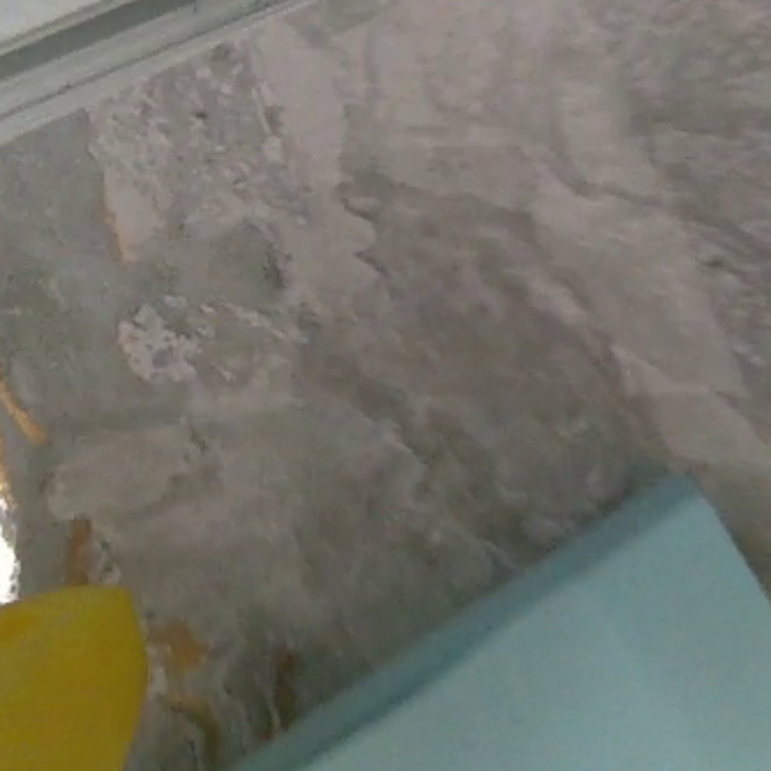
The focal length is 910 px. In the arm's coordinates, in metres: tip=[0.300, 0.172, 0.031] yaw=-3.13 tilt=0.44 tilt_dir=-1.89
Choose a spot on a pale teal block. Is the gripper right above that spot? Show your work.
Pale teal block: at (626, 702)
Spot straight below the gripper: (516, 618)
Offset right in the image: about 0.013 m
Offset up in the image: about -0.011 m
Image right, in the arm's axes = (cos(yaw), sin(yaw)) = (cos(-3.13), sin(-3.13)) = (-1.000, -0.012)
Image up, in the arm's axes = (-sin(yaw), cos(yaw)) = (0.012, -1.000)
Move = offset right * image right + offset up * image up = 0.013 * (-1.000, -0.012) + (-0.011) * (0.012, -1.000) = (-0.013, 0.011) m
Target = tip + move = (0.300, 0.172) + (-0.013, 0.011) = (0.287, 0.183) m
Distance to move = sqrt((-0.013)^2 + 0.011^2) = 0.017 m
Lined up (within 0.02 m)? 0.017 < 0.02, so yes
